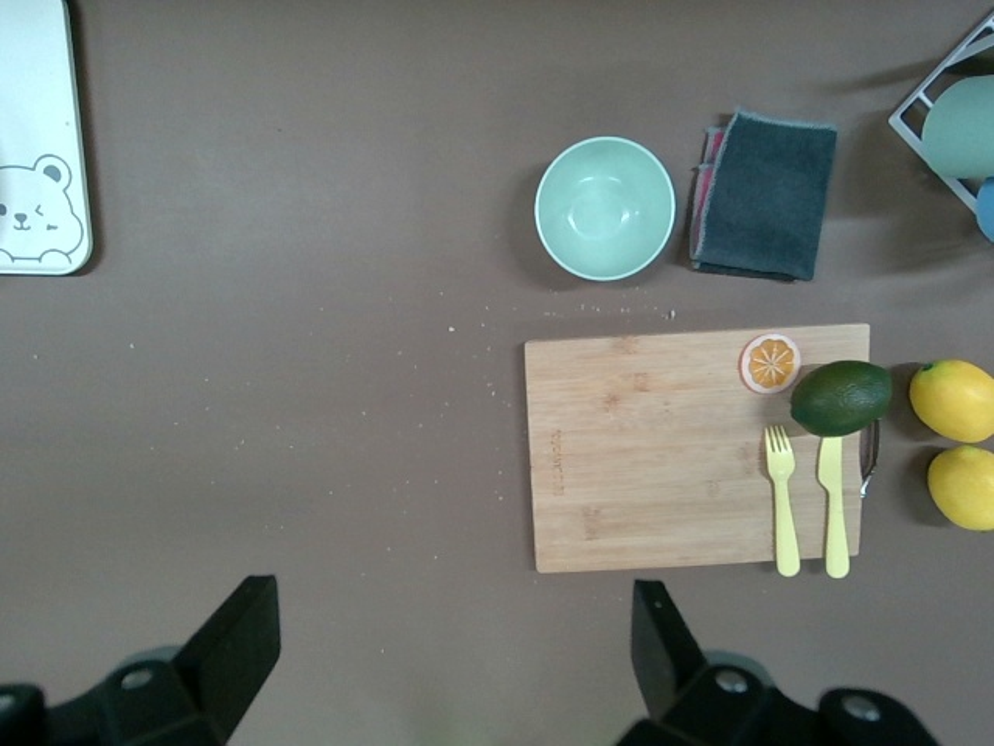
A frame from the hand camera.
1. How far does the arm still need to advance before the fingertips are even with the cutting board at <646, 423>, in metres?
0.417 m.
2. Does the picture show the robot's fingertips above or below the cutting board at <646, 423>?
Below.
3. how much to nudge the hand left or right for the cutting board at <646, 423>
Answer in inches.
Right by 6.2 in.
